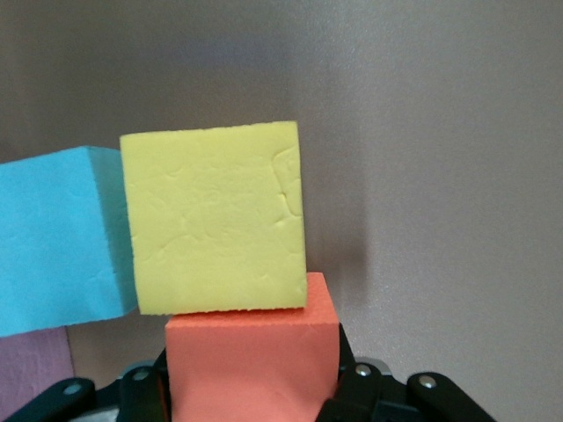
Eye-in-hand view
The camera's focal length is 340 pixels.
Going from the light blue foam cube seen at x=65, y=239 to the yellow block seen at x=214, y=193 in camera left/right, up/down and forward/back terms: 5.1 centimeters right, 1.5 centimeters up and 0.4 centimeters back.
Along the image's vertical axis, the orange block seen at x=243, y=365 is displaced from the yellow block seen at x=214, y=193 in this direction: down.
If the light blue foam cube seen at x=65, y=239 were picked up and set down at the orange block seen at x=243, y=365, it would have traveled across the image to the right.
